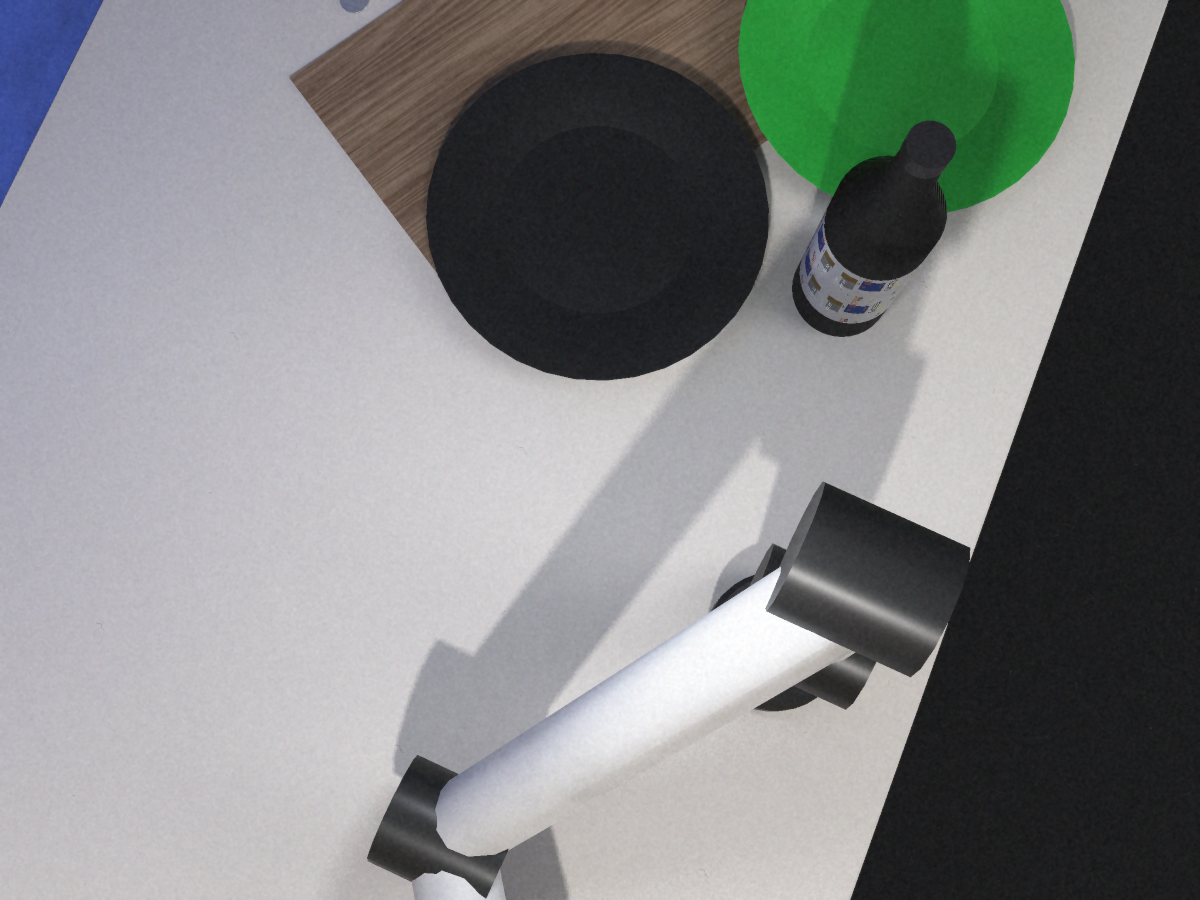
For my depth test, please say which of the plate at <597, 216> and the bottle at <875, 234> is the farther object. -> plate
the depth at point <1141, 504>? Report lengths in m. -> 2.10
Not the pixel distance, the real one: how far is the plate at <597, 216> from the bottle at <875, 234>? Report lengths in m. -> 0.28
I want to know how far point <842, 108> is from the camera. Report lengths in m. -> 1.23
How do point <1040, 701> and point <800, 225> compare, which is closer to the camera? -> point <800, 225>
what is distance of point <156, 557> to the camera
Report lengths in m. -> 1.16
Need depth of point <755, 194> from the camera. Report lengths in m. -> 1.20
Let me know the depth of point <670, 157>. Report lengths in m. -> 1.22
